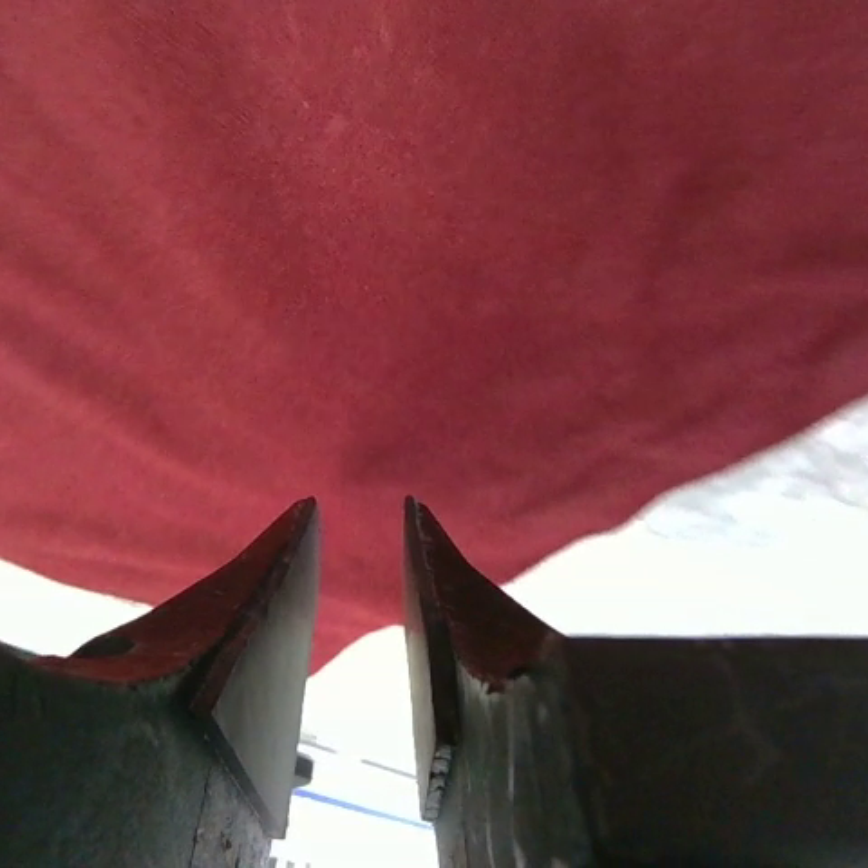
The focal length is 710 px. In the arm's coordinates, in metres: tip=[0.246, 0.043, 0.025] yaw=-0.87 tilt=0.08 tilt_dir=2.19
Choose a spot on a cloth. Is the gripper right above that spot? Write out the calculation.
Cloth: pixel (154, 272)
Going straight down, the gripper lands at: (366, 454)
Gap right in the picture ≈ -0.036 m
Gap up in the picture ≈ 0.049 m
Picture right, in the arm's axes = (cos(yaw), sin(yaw)) = (cos(-0.87), sin(-0.87)) = (0.645, -0.764)
Picture up, in the arm's axes = (-sin(yaw), cos(yaw)) = (0.764, 0.645)
Move = gap right × picture right + gap up × picture up = -0.036 × (0.645, -0.764) + 0.049 × (0.764, 0.645) = (0.014, 0.059) m
Target = tip + move = (0.246, 0.043) + (0.014, 0.059) = (0.260, 0.102) m
Distance to move = √(0.014² + 0.059²) = 0.061 m
Lined up (within 0.02 m)? 0.061 ≥ 0.02, so no
